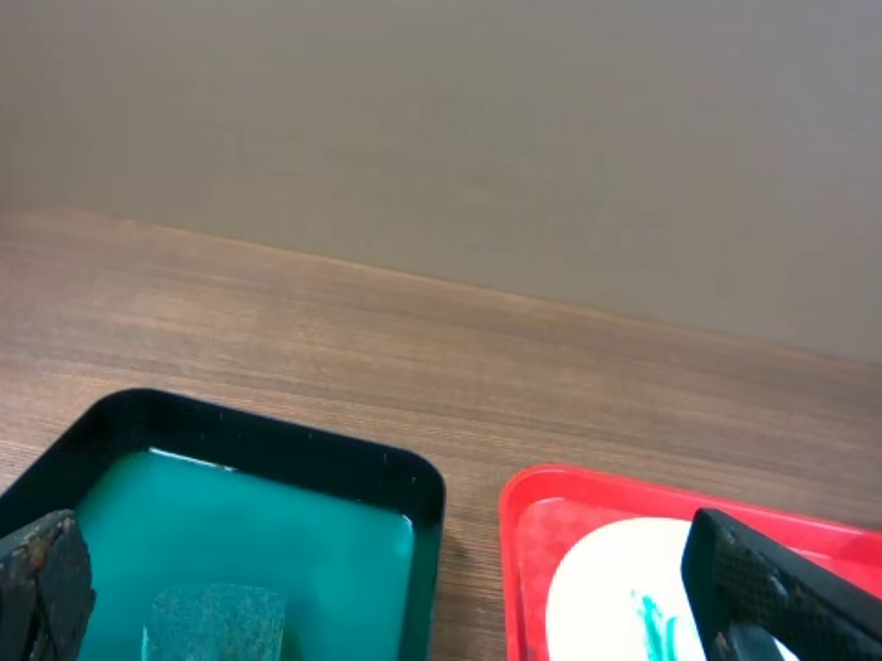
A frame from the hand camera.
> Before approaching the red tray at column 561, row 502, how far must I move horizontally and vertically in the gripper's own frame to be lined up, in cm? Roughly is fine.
Right by 10 cm; down by 18 cm
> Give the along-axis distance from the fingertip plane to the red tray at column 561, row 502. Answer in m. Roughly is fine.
0.20 m
